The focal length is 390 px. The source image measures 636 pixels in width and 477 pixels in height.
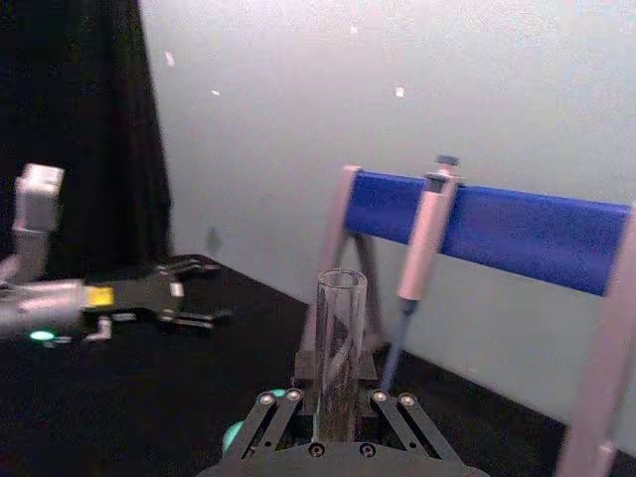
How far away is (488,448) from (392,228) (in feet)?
0.825

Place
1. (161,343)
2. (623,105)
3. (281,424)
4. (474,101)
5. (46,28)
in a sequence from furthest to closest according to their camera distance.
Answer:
(46,28) > (161,343) > (474,101) > (623,105) > (281,424)

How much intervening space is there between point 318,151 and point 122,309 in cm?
38.0

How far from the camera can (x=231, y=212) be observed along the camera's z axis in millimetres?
857

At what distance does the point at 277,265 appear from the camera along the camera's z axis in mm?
778

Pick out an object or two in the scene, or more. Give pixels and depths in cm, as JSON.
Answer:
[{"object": "test tube", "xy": [340, 347], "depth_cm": 13.3}]

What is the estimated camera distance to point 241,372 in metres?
0.520

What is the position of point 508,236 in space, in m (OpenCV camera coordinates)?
(0.165, -0.002, 0.333)

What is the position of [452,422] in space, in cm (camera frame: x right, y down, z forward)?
(15.5, 20.9, 44.0)

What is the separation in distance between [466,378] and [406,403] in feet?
1.467

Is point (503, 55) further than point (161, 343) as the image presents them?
No

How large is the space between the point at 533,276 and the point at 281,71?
520 millimetres

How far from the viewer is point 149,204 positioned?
3.365 ft

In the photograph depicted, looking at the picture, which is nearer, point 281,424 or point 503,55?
point 281,424

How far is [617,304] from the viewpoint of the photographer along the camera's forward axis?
10.82 inches

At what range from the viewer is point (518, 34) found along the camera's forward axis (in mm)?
404

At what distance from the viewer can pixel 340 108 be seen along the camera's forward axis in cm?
59.0

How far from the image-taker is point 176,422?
1.405 feet
